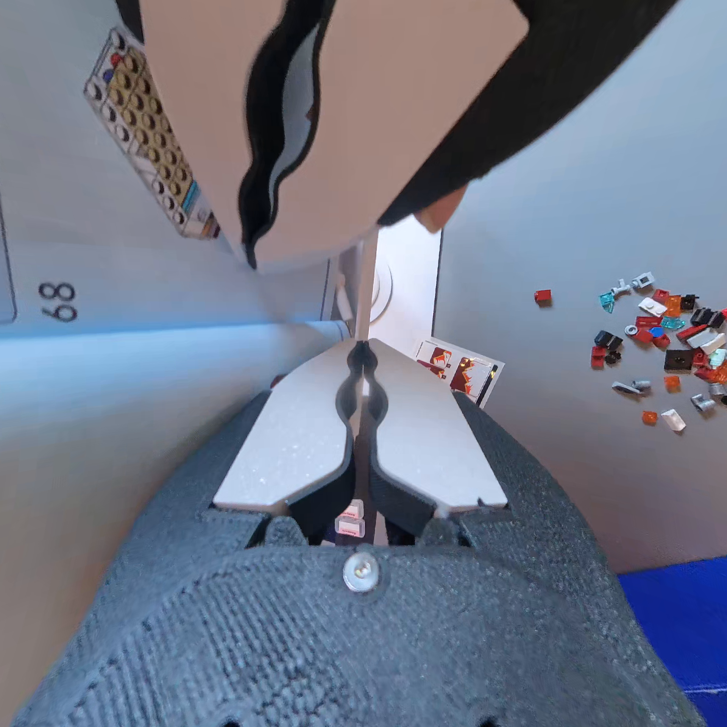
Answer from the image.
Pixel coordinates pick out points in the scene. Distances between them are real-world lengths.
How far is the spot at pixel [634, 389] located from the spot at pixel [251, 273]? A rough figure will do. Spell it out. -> Thirty centimetres
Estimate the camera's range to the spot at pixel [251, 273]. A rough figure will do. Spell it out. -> Ten centimetres
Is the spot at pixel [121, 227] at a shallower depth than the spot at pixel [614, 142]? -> Yep
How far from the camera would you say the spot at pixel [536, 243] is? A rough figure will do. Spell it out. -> Twenty-six centimetres
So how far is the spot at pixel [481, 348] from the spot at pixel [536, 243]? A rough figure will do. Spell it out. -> Ten centimetres
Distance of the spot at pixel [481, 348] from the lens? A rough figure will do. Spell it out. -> Twenty-nine centimetres
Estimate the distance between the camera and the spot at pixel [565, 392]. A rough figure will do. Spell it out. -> Twenty-seven centimetres
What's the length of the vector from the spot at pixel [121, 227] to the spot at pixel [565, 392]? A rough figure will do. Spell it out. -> Thirty-two centimetres
